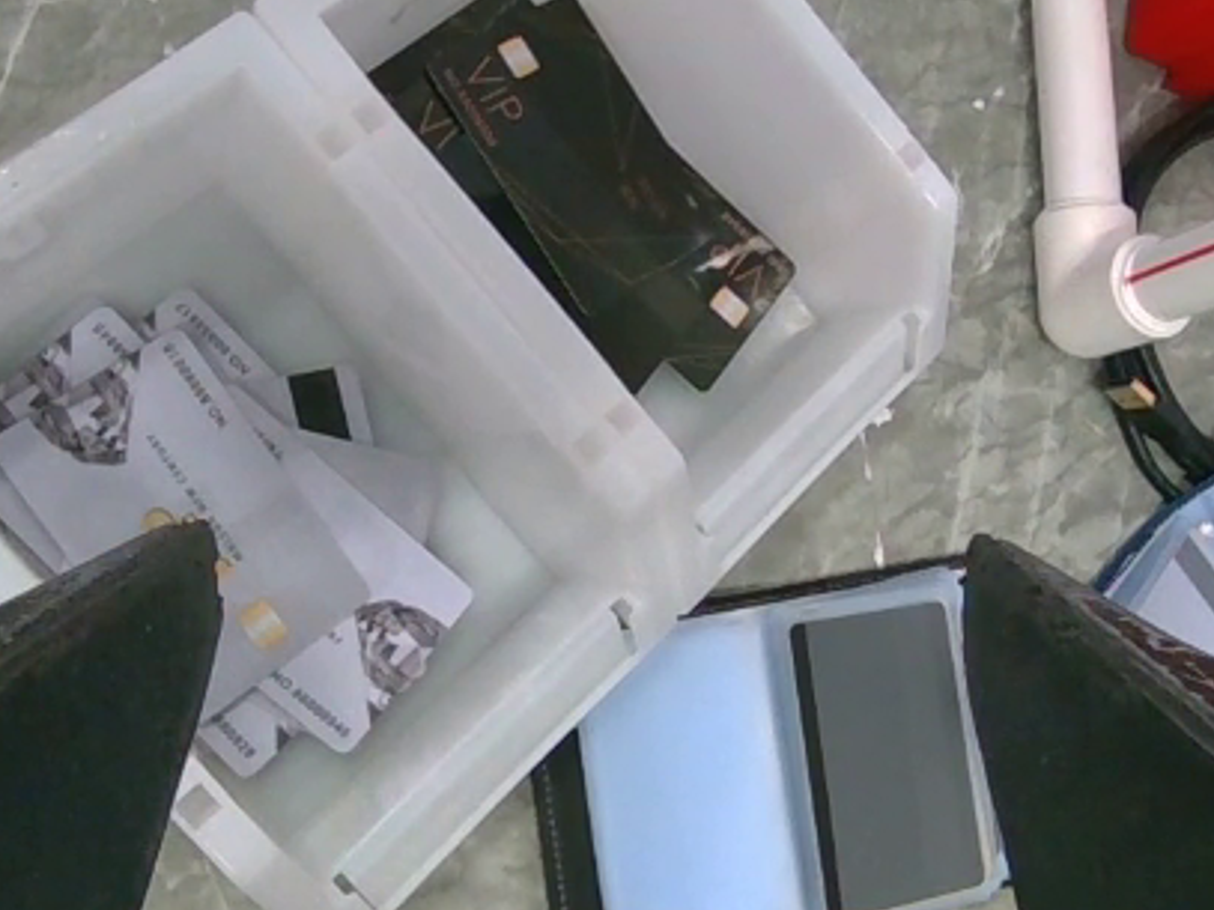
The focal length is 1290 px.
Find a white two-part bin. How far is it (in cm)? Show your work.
Pixel: (243, 183)
Endpoints: (177, 51), (675, 618)
Apparent span = sqrt((675 - 177)^2 + (618 - 51)^2) = 755 px
Real span: about 17.8 cm
Depth = focal length * real span / apparent span = 1290 * 17.8 / 755 = 30.4 cm
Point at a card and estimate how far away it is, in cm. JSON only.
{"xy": [144, 457], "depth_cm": 31.8}
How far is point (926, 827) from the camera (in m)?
0.383
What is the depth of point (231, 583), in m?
0.322
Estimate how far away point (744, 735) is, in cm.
37.0
